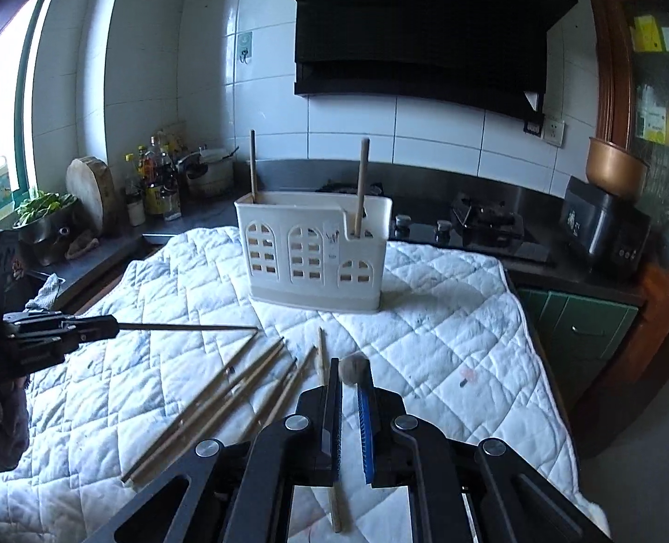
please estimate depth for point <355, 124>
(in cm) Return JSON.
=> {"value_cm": 97.8}
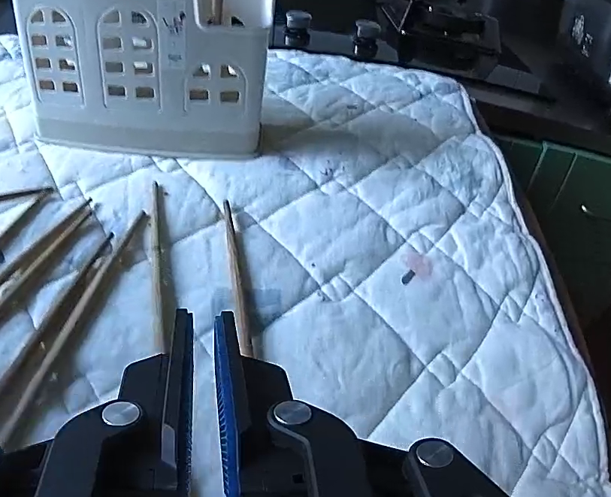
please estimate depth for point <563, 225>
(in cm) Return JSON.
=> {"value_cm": 72.0}
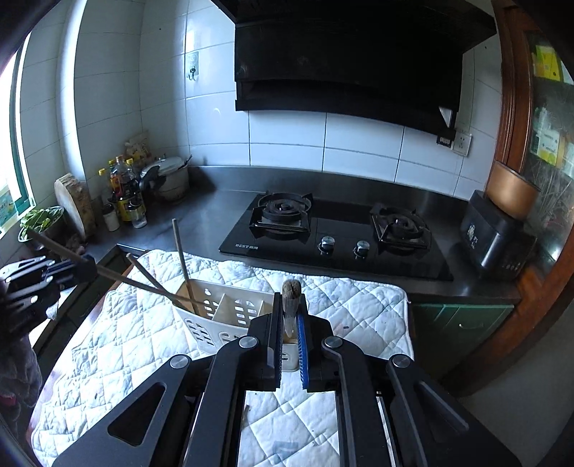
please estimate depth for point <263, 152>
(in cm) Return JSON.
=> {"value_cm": 92.1}
